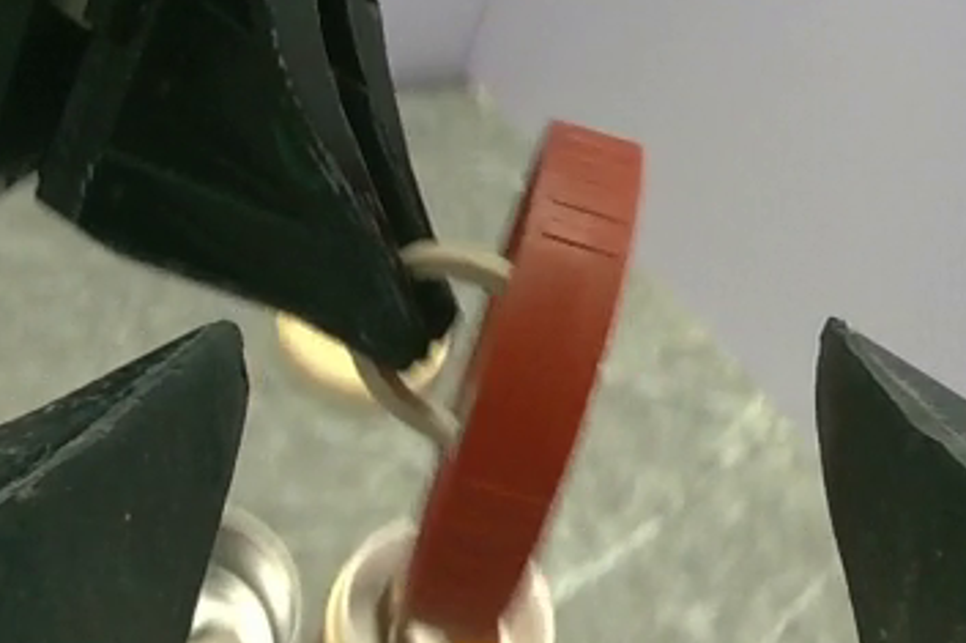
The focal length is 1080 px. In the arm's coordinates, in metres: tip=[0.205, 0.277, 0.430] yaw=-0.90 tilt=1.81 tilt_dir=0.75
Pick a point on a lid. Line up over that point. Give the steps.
Lid: at (556, 253)
Where the gripper would land: below the picture
Offset right in the picture: about 0.010 m
Offset up in the picture: about 0.046 m
Picture right, in the arm's axes = (cos(yaw), sin(yaw)) = (cos(-0.90), sin(-0.90)) = (0.622, -0.783)
Picture up, in the arm's axes = (-sin(yaw), cos(yaw)) = (0.783, 0.622)
Move = offset right * picture right + offset up * picture up = 0.010 * (0.622, -0.783) + 0.046 * (0.783, 0.622) = (0.042, 0.021) m
New position = tip + move = (0.205, 0.277) + (0.042, 0.021) = (0.247, 0.298) m
Distance to move = sqrt(0.042^2 + 0.021^2) = 0.047 m
Lined up before the move (within 0.02 m)? 0.047 >= 0.02, so no
